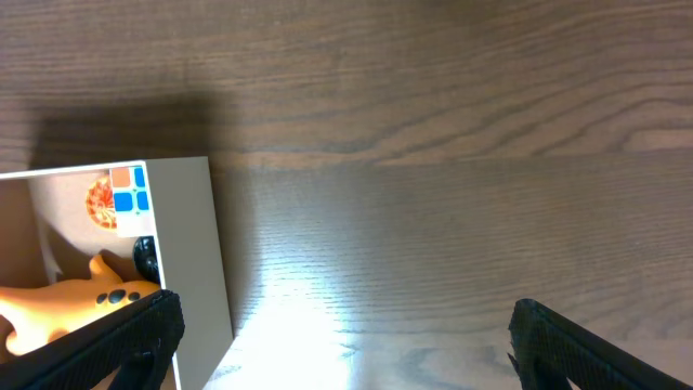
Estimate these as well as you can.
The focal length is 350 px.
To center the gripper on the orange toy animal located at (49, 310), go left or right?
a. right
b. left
b
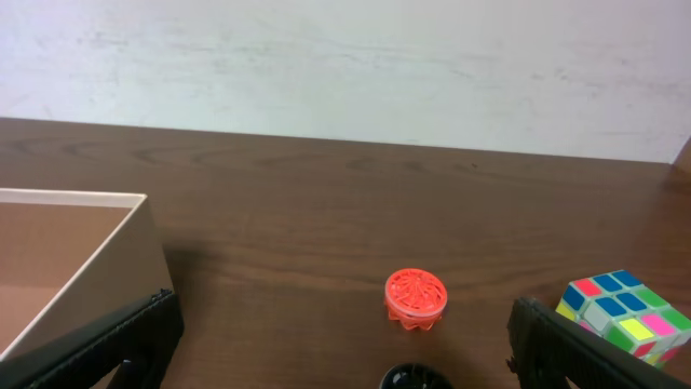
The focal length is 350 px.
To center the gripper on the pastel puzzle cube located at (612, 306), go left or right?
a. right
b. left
a
